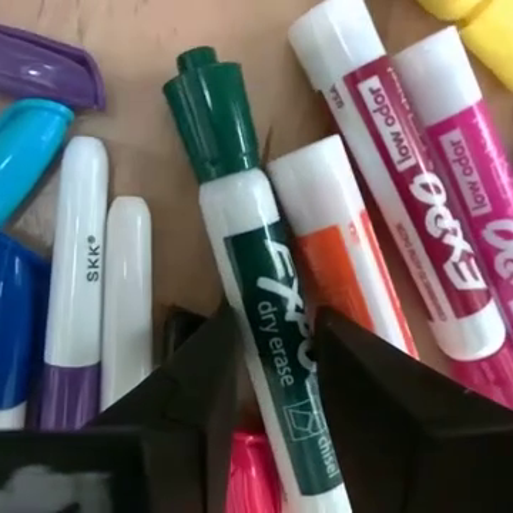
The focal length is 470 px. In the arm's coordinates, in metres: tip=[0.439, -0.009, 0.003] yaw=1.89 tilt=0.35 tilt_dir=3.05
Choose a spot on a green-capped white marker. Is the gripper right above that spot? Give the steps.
Green-capped white marker: pixel (242, 227)
Where the gripper would land: (283, 335)
Error right in the picture ≈ -0.012 m
Error up in the picture ≈ 0.025 m
Picture right, in the arm's axes = (cos(yaw), sin(yaw)) = (cos(1.89), sin(1.89)) = (-0.314, 0.949)
Picture up, in the arm's axes = (-sin(yaw), cos(yaw)) = (-0.949, -0.314)
Move = error right × picture right + error up × picture up = -0.012 × (-0.314, 0.949) + 0.025 × (-0.949, -0.314) = (-0.020, -0.019) m
Goal = tip + move = (0.439, -0.009) + (-0.020, -0.019) = (0.419, -0.028) m
Distance to move = √((-0.020)² + (-0.019)²) = 0.028 m
Lined up (within 0.02 m)? 0.028 ≥ 0.02, so no
